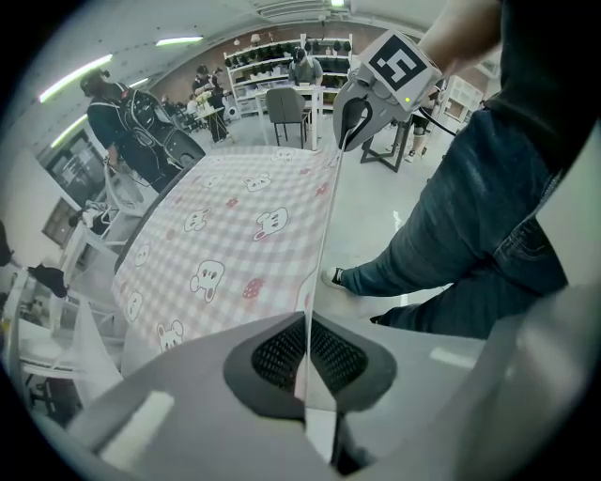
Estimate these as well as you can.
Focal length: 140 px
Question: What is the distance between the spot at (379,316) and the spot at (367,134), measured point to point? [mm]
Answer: roughly 918mm

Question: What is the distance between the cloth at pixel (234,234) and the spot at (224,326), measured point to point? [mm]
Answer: roughly 138mm

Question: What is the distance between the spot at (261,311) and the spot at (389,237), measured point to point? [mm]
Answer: roughly 1153mm

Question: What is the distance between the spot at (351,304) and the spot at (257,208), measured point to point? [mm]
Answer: roughly 831mm

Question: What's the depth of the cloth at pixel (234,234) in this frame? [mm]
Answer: roughly 218mm

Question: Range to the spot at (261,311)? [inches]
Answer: roughly 6.2in

